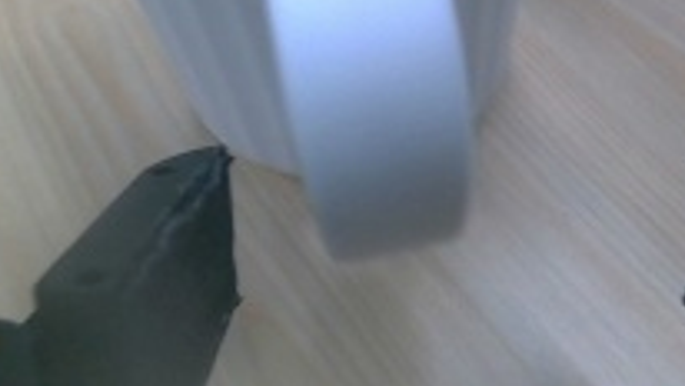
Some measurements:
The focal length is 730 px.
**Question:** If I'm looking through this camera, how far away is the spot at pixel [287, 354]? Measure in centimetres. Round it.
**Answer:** 15

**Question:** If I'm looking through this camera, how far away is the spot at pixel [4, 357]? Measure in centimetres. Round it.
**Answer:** 7

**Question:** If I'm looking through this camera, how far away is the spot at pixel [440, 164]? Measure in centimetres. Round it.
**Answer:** 9

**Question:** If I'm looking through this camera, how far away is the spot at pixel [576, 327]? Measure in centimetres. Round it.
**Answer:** 14

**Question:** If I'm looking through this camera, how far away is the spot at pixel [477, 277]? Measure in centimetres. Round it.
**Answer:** 15

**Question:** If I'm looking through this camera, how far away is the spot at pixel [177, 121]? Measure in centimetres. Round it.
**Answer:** 18

